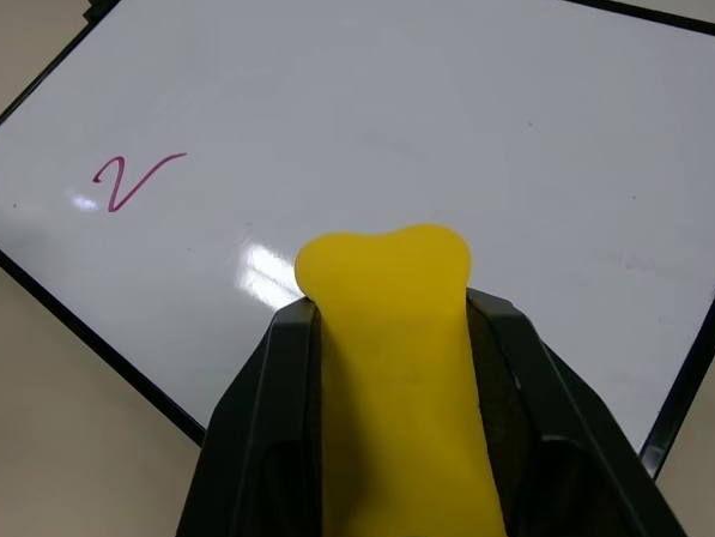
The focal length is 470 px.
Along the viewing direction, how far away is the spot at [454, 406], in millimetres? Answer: 86 mm.
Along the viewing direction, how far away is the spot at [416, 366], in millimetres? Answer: 89 mm.
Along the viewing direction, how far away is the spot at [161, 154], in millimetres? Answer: 198 mm.
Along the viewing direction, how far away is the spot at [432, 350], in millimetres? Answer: 90 mm.
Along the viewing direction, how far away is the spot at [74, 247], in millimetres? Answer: 191 mm.
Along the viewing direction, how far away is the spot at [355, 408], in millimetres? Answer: 88 mm.
